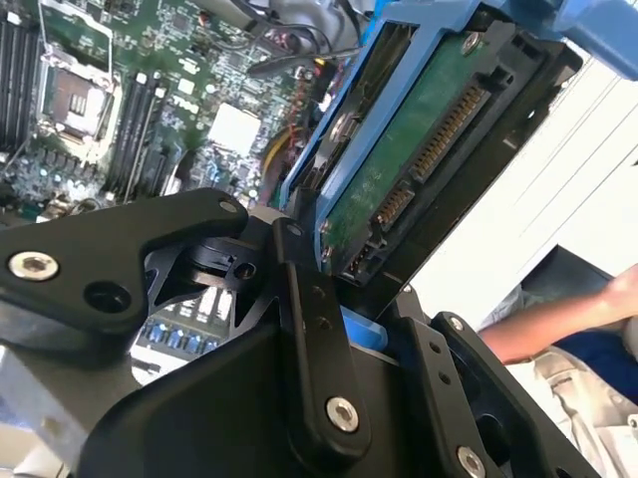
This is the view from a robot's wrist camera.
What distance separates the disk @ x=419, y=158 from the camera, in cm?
About 9.9 cm.
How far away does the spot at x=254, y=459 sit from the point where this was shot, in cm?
About 6.1 cm.
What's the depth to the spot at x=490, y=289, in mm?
About 617 mm.
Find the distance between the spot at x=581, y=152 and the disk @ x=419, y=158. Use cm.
About 51.6 cm.
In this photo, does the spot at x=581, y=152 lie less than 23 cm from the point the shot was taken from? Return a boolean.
False
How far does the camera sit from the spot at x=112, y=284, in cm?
About 7.0 cm.
